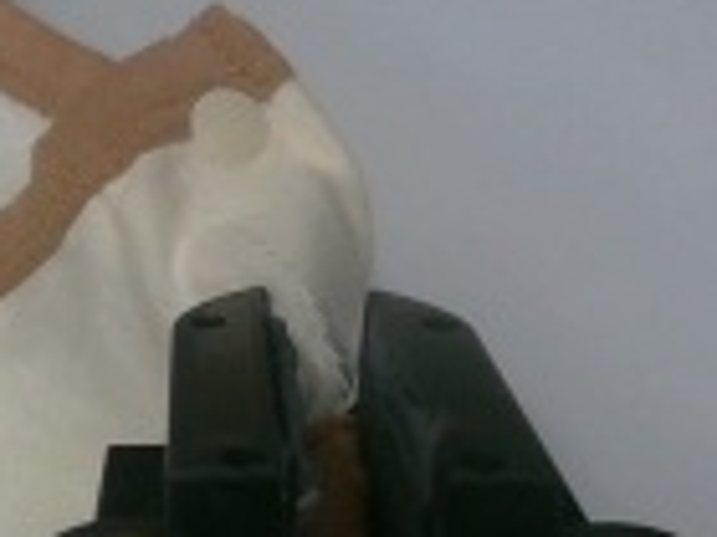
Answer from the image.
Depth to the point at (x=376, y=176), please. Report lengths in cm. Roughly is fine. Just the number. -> 23
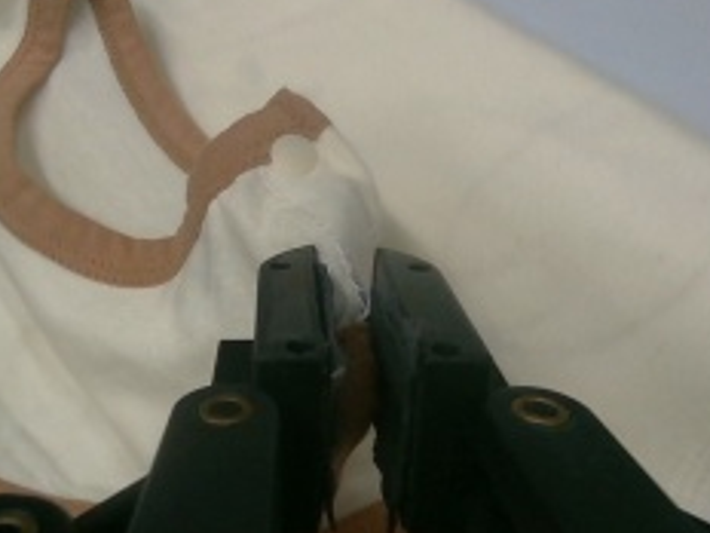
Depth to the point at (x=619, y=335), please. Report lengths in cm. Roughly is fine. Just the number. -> 15
